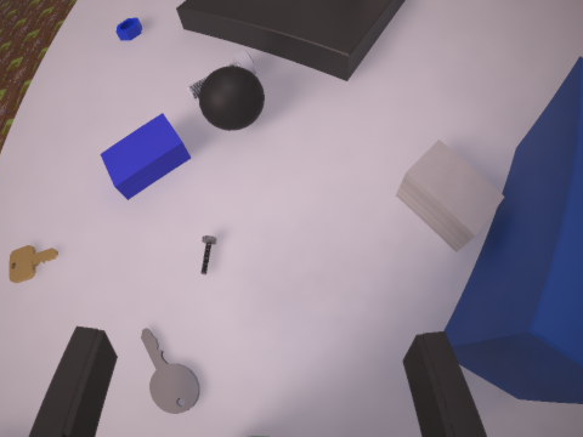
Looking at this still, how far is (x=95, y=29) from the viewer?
0.26m

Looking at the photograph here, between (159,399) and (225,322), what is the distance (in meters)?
0.05

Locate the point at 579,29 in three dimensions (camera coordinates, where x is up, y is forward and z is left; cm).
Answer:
(18.3, 23.5, -28.9)

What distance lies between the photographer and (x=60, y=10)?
1.38 meters

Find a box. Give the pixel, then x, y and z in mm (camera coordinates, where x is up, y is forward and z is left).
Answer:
(567,255), at (-10, 80, -79)

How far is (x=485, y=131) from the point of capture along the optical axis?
0.621 feet

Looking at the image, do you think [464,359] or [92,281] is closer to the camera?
[464,359]

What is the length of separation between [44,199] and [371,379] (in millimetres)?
215

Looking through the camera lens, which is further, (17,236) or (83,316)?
(17,236)

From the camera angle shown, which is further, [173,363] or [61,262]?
[61,262]

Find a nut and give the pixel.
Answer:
[131, 32]

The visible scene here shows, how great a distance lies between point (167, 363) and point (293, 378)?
0.189ft

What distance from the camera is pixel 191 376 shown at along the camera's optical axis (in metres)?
0.14

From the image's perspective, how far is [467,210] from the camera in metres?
0.15

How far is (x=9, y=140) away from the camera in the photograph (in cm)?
21.4

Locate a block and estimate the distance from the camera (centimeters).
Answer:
(448, 196), 14.9 centimeters

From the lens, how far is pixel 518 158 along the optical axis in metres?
0.17

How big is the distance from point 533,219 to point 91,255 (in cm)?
20.7

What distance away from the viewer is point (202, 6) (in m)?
0.22

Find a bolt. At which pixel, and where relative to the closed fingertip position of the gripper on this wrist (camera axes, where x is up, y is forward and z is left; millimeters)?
(207, 253), offset (25, 60, 31)

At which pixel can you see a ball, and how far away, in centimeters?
(231, 97), 16.7 centimeters

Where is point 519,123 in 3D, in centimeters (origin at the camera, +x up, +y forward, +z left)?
(6.0, 19.1, -14.7)

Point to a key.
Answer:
(170, 380)
